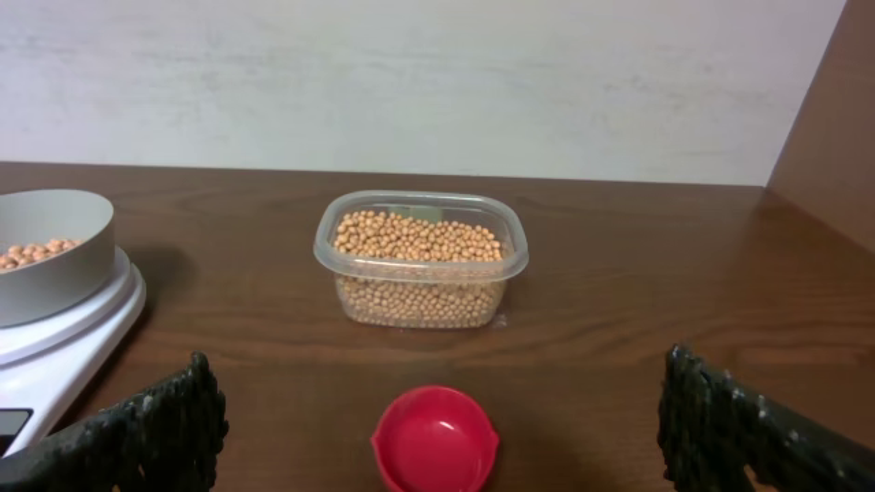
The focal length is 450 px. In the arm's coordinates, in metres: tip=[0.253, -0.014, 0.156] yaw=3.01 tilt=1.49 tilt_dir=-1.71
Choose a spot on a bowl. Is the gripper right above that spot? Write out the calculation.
Bowl: pixel (435, 438)
Where the gripper would land: below the picture
Gap right in the picture ≈ 0.007 m
Gap up in the picture ≈ 0.101 m
Picture right, in the arm's axes = (cos(yaw), sin(yaw)) = (cos(3.01), sin(3.01)) = (-0.991, 0.131)
Picture up, in the arm's axes = (-sin(yaw), cos(yaw)) = (-0.131, -0.991)
Move = gap right × picture right + gap up × picture up = 0.007 × (-0.991, 0.131) + 0.101 × (-0.131, -0.991) = (-0.020, -0.099) m
Goal = tip + move = (0.253, -0.014) + (-0.020, -0.099) = (0.233, -0.113) m
Length of the move = √((-0.020)² + (-0.099)²) = 0.101 m
Lined up (within 0.02 m)? 0.101 ≥ 0.02, so no
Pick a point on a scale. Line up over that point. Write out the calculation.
Scale: pixel (56, 349)
Where the gripper would land: below the picture
Gap right in the picture ≈ -0.241 m
Gap up in the picture ≈ 0.150 m
Picture right, in the arm's axes = (cos(yaw), sin(yaw)) = (cos(3.01), sin(3.01)) = (-0.991, 0.131)
Picture up, in the arm's axes = (-sin(yaw), cos(yaw)) = (-0.131, -0.991)
Move = gap right × picture right + gap up × picture up = -0.241 × (-0.991, 0.131) + 0.150 × (-0.131, -0.991) = (0.219, -0.180) m
Goal = tip + move = (0.253, -0.014) + (0.219, -0.180) = (0.472, -0.194) m
Length of the move = √(0.219² + (-0.180)²) = 0.283 m
Lined up before the move (within 0.02 m)? 0.283 ≥ 0.02, so no
